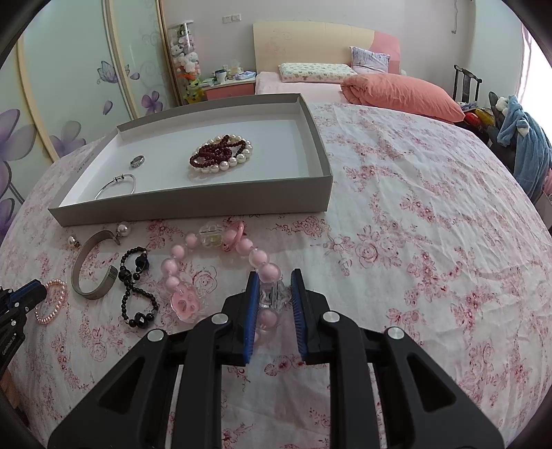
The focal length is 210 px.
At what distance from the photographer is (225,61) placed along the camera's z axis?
162.7 cm

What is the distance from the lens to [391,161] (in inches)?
8.29

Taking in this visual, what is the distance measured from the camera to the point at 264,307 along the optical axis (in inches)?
4.62

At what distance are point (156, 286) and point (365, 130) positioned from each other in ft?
0.99

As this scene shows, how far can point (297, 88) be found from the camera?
129.6 cm

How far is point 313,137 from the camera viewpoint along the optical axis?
0.659 ft

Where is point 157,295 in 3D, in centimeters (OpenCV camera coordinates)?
(-8.2, 4.9, 12.5)

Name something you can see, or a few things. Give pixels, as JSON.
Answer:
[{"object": "clear bead", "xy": [274, 295]}]

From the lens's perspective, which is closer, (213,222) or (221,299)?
(221,299)

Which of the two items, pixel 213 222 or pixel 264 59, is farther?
pixel 264 59

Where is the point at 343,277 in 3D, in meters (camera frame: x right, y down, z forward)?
(0.043, 0.034, 0.129)

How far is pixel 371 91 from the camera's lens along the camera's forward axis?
2.771ft

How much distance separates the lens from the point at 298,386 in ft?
0.29

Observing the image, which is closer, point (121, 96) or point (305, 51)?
point (121, 96)

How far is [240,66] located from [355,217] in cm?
222.0

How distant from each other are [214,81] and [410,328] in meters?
2.15

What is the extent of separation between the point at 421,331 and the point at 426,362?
71mm

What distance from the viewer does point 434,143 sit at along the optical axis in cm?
24.8
